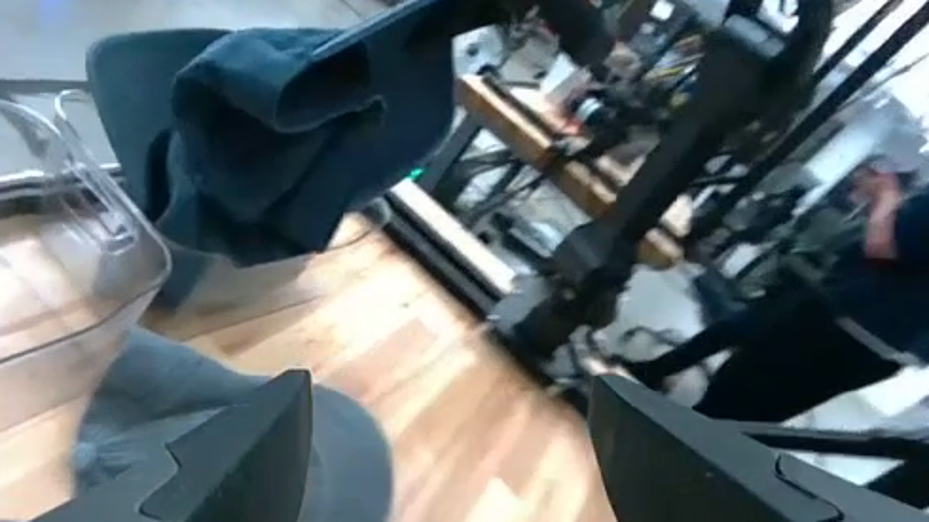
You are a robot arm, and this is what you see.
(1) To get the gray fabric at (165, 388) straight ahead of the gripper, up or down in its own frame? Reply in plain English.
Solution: You'd move down.
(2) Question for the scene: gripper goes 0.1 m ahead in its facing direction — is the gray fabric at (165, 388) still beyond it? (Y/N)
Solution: Y
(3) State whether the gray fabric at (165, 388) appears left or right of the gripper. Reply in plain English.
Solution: Going by the photo, left.
